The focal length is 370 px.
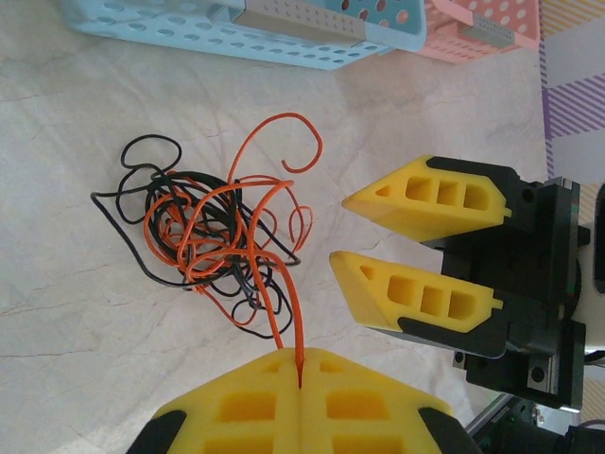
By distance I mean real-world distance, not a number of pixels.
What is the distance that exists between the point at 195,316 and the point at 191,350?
21 mm

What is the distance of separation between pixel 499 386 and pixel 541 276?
51 millimetres

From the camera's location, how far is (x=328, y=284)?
29.9 cm

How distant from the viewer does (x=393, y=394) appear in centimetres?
6.8

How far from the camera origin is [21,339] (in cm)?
17.6

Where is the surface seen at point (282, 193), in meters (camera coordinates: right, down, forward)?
(-0.011, -0.025, 0.272)

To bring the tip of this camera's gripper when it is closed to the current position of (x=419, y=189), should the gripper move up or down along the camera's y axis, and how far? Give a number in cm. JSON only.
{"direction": "up", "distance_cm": 5.2}

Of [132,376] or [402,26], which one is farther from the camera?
[402,26]

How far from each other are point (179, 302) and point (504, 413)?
0.463m

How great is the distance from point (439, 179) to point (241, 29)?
5.12 inches

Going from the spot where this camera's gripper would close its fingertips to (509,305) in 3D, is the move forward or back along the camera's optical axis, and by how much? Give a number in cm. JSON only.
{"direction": "forward", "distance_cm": 4.6}

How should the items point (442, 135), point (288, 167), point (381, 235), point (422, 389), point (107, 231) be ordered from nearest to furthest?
point (107, 231), point (288, 167), point (381, 235), point (422, 389), point (442, 135)

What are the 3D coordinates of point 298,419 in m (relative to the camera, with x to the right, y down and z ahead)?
(0.000, 0.032, 0.061)

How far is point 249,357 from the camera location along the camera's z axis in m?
0.252

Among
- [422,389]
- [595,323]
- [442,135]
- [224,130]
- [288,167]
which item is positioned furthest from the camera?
[442,135]

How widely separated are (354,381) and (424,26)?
0.808ft

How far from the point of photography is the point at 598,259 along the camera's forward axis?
128 mm

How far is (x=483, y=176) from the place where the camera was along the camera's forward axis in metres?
0.153

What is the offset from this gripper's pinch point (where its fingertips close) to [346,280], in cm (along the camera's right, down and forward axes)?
(2.0, -1.4, 6.1)

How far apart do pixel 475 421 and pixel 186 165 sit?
1.458 ft

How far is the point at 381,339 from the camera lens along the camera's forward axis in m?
0.337

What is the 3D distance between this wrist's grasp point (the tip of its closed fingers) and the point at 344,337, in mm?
226

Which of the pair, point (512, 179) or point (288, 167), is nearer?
point (512, 179)

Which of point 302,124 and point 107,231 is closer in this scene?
point 107,231

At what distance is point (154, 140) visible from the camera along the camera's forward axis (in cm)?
21.6

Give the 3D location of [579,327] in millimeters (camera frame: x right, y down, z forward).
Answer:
(111, 39, 144)

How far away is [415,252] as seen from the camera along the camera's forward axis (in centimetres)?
37.3
